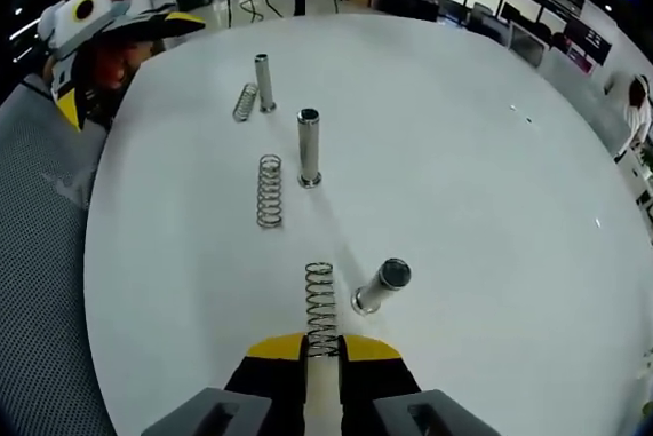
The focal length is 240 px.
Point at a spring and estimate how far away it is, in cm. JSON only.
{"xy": [319, 274], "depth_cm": 14.1}
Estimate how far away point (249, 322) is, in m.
0.127
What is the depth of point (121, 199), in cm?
16.8
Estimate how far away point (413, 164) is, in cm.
18.2
